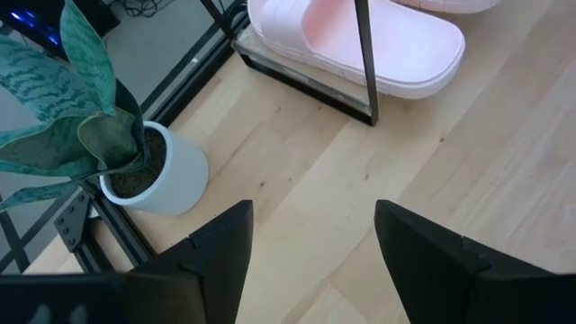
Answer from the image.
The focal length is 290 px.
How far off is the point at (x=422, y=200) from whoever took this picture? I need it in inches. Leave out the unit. 11.3
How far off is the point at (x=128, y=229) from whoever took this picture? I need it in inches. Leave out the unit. 14.4
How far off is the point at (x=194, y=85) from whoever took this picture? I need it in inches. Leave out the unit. 16.2
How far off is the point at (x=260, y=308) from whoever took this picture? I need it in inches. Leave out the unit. 11.8
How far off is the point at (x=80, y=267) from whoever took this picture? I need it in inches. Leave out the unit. 15.1
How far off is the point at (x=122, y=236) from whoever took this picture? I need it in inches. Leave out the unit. 14.4
